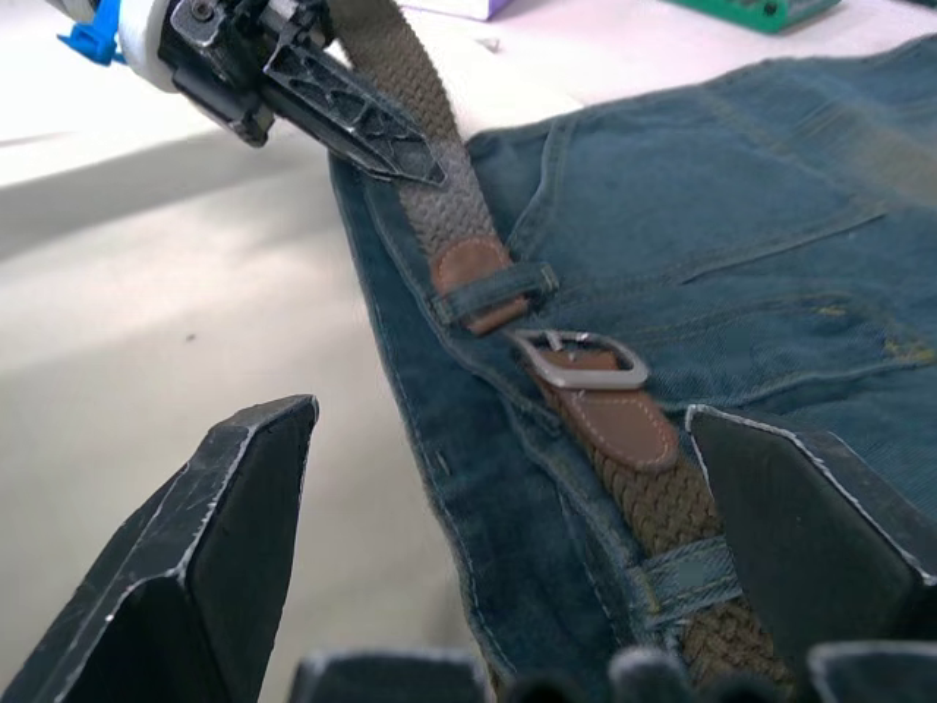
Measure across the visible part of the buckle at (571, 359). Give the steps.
Physical span ≈ 4.0 cm
Edges: (526, 358), (643, 363)
Span in the image = √((643 - 526)² + (363 - 358)²) = 117 px
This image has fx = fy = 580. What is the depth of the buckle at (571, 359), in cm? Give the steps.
Depth = focal length · physical span / span in the image = 580 · 4.0 / 117 = 19.8 cm
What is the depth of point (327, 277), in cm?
26.8
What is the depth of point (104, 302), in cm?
25.7
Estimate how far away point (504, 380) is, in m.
0.206
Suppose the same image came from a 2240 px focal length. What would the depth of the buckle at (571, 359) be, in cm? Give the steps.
Depth = focal length · physical span / span in the image = 2240 · 4.0 / 117 = 76.6 cm
